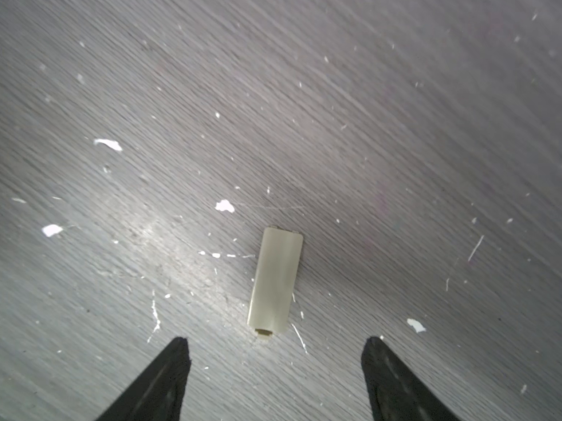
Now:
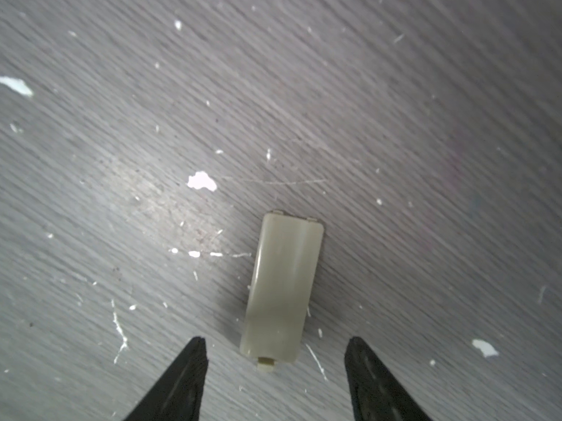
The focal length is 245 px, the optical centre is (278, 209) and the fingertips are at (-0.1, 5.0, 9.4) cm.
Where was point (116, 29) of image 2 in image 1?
[180, 116]
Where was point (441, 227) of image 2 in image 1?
[378, 238]
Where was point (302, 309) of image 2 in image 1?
[289, 295]
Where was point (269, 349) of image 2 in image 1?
[266, 325]
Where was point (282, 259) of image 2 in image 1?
[275, 259]
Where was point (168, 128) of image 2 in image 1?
[206, 172]
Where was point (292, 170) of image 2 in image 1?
[283, 199]
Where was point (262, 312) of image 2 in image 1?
[261, 298]
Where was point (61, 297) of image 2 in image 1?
[115, 288]
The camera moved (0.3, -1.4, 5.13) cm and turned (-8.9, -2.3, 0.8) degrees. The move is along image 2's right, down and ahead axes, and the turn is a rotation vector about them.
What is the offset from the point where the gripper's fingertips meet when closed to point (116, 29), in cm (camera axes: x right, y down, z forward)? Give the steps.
In image 1: (180, 116)
Lens distortion: small
Corrected for the turn = (180, 116) rotated by (8.9, 2.3, -0.8) degrees = (183, 73)
Shift in x = 183 − 116 = 67 px
Pixels from centre = 183 − 278 = -95 px
Depth = (focal length × move right − pixels from centre × move ahead) / shift = (245 × 0.3 − (-95) × 5.13) / 67 = (73.5 − (-487.35)) / 67 = 560.85 / 67 = 8.4 cm
Right of the camera ≈ -5.5 cm
Down from the camera ≈ -5.8 cm
From the fingertips = (right, down, depth) − fingertips = (-5.5, -5.8, 8.4) − (-0.1, 5.0, 9.4) = (-5.4, -10.8, -1.0) cm
Between the fingers? no
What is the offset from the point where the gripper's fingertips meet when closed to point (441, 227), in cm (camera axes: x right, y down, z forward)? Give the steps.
In image 1: (378, 238)
Lens distortion: small
Corrected for the turn = (378, 238) rotated by (8.9, 2.3, -0.8) degrees = (389, 198)
Shift in x = 389 − 441 = -52 px
Pixels from centre = 389 − 278 = 111 px
Depth = (focal length × move right − pixels from centre × move ahead) / shift = (245 × 0.3 − 111 × 5.13) / (-52) = (73.5 − 569.43) / (-52) = -495.93 / (-52) = 9.5 cm
Right of the camera = (x − centre x) × depth / focal length = (441 − 278) × 9.5 / 245 = 6.3 cm
Down from the camera = (y − centre y) × depth / focal length = (227 − 209) × 9.5 / 245 = 0.7 cm
From the fingertips = (right, down, depth) − fingertips = (6.3, 0.7, 9.5) − (-0.1, 5.0, 9.4) = (6.4, -4.3, 0.1) cm
Between the fingers? no
